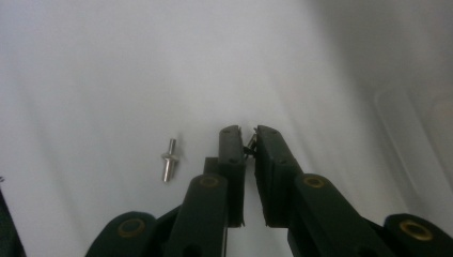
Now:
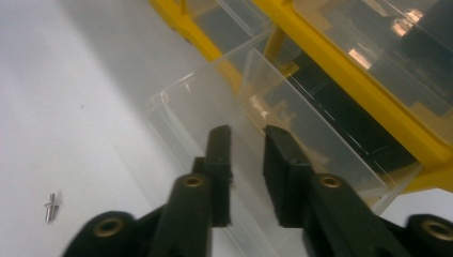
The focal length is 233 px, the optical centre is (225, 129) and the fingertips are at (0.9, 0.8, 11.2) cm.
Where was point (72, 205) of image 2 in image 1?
[195, 159]
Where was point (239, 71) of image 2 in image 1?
out of view
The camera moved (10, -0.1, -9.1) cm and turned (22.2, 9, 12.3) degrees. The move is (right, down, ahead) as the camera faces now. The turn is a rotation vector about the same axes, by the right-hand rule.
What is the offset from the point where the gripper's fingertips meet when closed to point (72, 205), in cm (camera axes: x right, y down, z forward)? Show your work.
In image 1: (195, 159)
Lens distortion: small
Without the rotation = (195, 159) rotated by (-22.2, -9, -12.3) degrees = (169, 275)
Shift in x = 169 − 72 = 97 px
Pixels from centre = 169 − 225 = -56 px
Depth = (focal length × move right − pixels from centre × move ahead) ÷ shift = (233 × 10 − (-56) × (-9.1)) ÷ 97 = (2330 − 509.6) ÷ 97 = 1820.4 ÷ 97 = 18.8 cm
Right of the camera ≈ -12.5 cm
Down from the camera ≈ 6.2 cm
From the fingertips = (right, down, depth) − fingertips = (-12.5, 6.2, 18.8) − (0.9, 0.8, 11.2) = (-13.4, 5.4, 7.6) cm
Between the fingers? no
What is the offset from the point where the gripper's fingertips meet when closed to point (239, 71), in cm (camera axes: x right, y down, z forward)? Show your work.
In image 1: out of view, so can't triangulate
Estimated depth ≈ 15.8 cm
Right of the camera = (x − centre x) × depth ÷ focal length = (239 − 225) × 15.8 ÷ 233 = 0.9 cm
Down from the camera = (y − centre y) × depth ÷ focal length = (71 − 129) × 15.8 ÷ 233 = -3.9 cm
From the fingertips = (right, down, depth) − fingertips = (0.9, -3.9, 15.8) − (0.9, 0.8, 11.2) = (0.0, -4.7, 4.6) cm
Between the fingers? no
